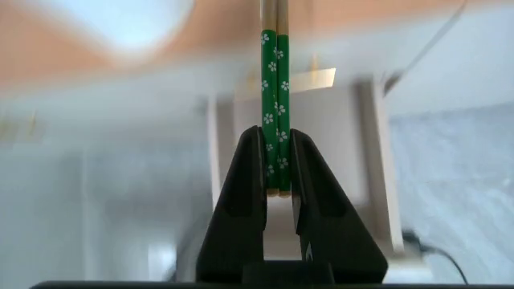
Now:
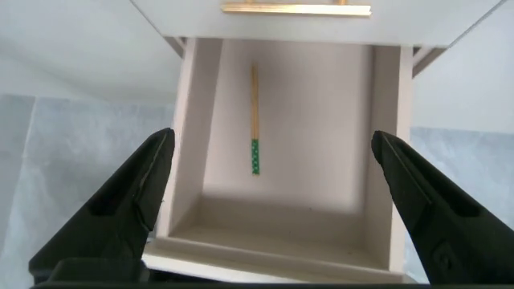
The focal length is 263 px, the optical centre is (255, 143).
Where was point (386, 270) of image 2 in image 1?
[390, 247]
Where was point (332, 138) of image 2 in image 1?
[335, 146]
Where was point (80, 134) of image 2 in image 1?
[125, 173]
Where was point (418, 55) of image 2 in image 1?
[385, 78]
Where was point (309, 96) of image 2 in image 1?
[310, 116]
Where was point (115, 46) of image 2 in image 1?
[156, 116]
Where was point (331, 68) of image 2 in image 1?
[323, 91]
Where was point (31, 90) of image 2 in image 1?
[84, 148]
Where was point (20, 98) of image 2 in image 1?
[72, 154]
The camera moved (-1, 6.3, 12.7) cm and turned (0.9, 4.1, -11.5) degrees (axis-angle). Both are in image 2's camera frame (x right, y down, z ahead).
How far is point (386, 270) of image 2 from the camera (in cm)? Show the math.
Same point in image 1: (390, 247)
Lens distortion: small
With the camera's turn undone = (390, 247) rotated by (-0.9, -4.1, 11.5) degrees = (345, 271)
Disparity in x = 345 − 386 = -41 px
Pixels from centre = 345 − 255 = 90 px
Depth = (focal length × move right − pixels from centre × move ahead) / disparity = (263 × (-1) − 90 × 12.7) / (-41) = (-263 − 1143) / (-41) = -1406 / (-41) = 34.3 cm
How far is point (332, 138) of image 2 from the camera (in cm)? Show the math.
Same point in image 1: (335, 146)
Lens distortion: small
With the camera's turn undone = (335, 146) rotated by (-0.9, -4.1, 11.5) degrees = (312, 164)
Disparity in y = 164 − 138 = 26 px
Pixels from centre = 164 − 143 = 21 px
Depth = (focal length × move down − pixels from centre × move ahead) / disparity = (263 × 6.3 − 21 × 12.7) / 26 = (1656.9 − 266.7) / 26 = 1390.2 / 26 = 53.5 cm
